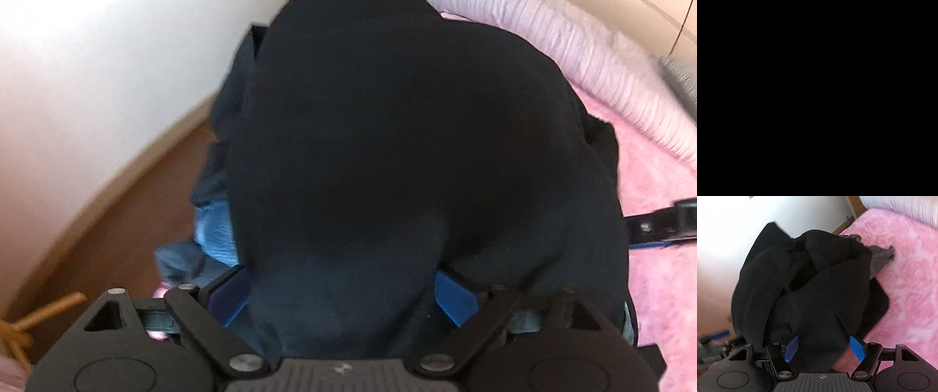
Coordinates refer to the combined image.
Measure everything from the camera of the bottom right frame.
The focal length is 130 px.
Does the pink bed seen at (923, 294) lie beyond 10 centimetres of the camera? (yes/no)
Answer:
yes
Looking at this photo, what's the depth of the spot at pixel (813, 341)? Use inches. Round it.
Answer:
5 inches
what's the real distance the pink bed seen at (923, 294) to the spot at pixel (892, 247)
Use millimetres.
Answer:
178 millimetres
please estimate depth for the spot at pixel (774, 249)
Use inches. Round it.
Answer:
7 inches
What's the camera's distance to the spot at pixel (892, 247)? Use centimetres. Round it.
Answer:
34 centimetres
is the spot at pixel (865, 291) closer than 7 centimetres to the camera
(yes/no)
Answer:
no
